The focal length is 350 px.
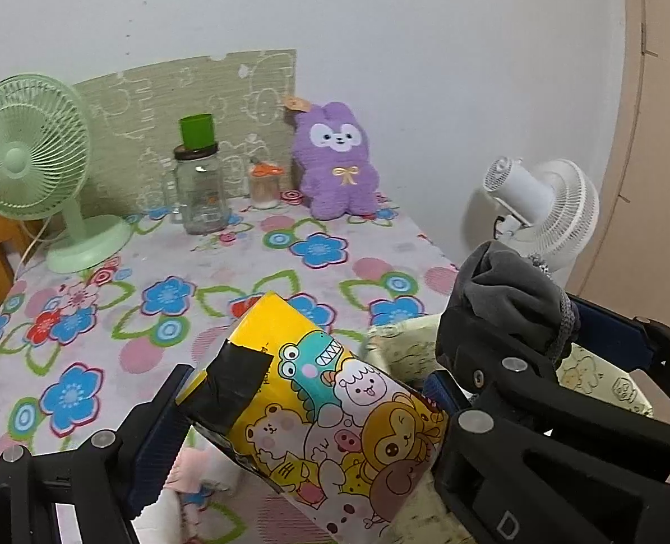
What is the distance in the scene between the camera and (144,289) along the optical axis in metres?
0.406

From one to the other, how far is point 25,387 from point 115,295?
7.11 inches

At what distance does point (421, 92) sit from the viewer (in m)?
0.640

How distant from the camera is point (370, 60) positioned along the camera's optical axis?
57.5 cm

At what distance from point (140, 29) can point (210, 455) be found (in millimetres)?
637

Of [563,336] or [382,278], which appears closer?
[563,336]

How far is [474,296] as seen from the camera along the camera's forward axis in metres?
0.113

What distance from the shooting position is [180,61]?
0.476 metres

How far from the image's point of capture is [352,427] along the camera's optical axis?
0.285 feet

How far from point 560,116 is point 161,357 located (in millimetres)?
1084

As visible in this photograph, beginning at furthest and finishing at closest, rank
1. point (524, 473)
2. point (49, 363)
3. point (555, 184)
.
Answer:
1. point (555, 184)
2. point (49, 363)
3. point (524, 473)

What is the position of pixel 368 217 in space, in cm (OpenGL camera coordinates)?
(5.8, 9.3, -58.5)

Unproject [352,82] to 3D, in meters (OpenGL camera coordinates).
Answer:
(0.040, 0.364, -0.593)

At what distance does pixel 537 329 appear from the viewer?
10.8 centimetres

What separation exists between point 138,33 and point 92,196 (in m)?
0.329

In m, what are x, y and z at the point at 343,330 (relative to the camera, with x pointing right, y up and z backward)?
(0.010, -0.063, -0.365)

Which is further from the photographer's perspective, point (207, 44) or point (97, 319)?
point (207, 44)

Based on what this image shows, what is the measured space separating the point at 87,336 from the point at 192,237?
240 millimetres

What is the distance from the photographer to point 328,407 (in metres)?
0.090

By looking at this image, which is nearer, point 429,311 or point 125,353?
point 125,353

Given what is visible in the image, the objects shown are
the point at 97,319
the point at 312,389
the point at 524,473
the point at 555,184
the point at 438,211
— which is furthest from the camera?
the point at 438,211

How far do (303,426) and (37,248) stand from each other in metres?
0.712

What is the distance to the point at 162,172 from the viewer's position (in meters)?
0.579
